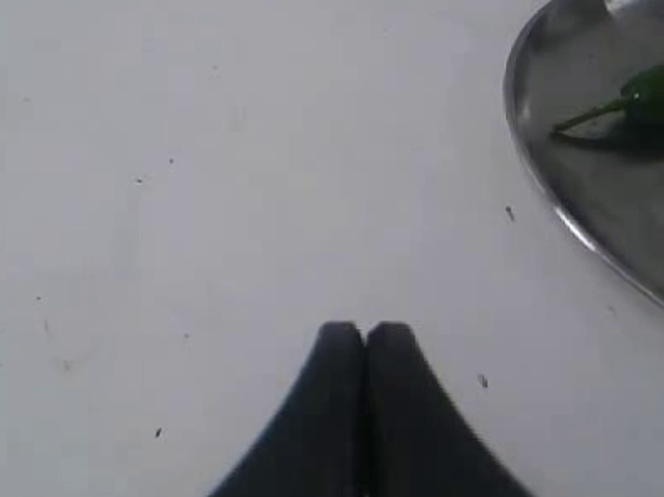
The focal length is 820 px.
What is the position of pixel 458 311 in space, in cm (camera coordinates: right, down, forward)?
(4.2, 2.1, 27.6)

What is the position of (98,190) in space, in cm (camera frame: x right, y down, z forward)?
(-8.5, -2.1, 30.2)

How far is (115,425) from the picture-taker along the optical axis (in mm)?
241

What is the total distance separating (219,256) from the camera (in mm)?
285

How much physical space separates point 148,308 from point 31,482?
0.203ft

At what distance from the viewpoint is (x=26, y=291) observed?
10.61 inches

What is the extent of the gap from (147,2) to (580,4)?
208 mm

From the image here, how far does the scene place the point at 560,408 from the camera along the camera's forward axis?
0.255 metres

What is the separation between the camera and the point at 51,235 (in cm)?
28.6

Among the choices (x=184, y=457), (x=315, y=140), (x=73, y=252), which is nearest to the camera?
(x=184, y=457)

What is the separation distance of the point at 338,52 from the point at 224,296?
14.7 cm

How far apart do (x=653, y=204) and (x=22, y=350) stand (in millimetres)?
230

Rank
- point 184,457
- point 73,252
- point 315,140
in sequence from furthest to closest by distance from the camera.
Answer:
point 315,140
point 73,252
point 184,457

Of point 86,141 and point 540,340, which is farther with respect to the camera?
point 86,141

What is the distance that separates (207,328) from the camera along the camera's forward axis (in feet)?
0.870

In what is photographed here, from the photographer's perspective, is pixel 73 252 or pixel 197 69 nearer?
pixel 73 252

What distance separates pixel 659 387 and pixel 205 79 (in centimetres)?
21.3

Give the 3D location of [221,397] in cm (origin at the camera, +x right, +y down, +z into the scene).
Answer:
(-3.2, 4.3, 24.9)

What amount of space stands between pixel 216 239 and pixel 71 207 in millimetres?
53

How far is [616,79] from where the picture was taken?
0.367 metres

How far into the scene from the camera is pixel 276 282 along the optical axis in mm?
279

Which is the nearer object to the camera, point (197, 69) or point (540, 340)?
point (540, 340)

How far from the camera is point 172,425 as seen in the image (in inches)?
9.52
